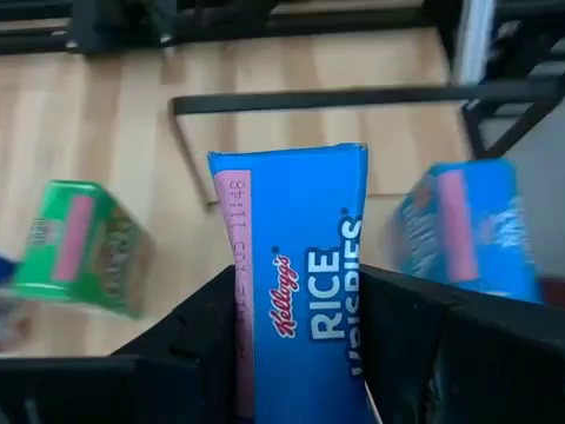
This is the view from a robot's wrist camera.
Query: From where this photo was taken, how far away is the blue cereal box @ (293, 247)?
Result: About 0.089 m
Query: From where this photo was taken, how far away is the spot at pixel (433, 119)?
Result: About 0.415 m
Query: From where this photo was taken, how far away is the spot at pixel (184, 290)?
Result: About 0.341 m
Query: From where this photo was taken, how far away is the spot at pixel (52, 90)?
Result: About 0.419 m
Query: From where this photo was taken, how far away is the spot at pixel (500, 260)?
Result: About 0.180 m
